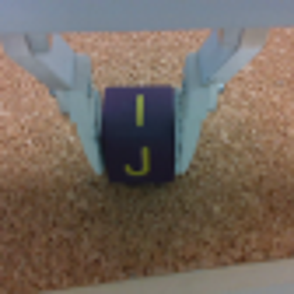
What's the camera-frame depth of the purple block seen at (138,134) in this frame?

0.170 meters

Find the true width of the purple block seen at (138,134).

0.033 meters

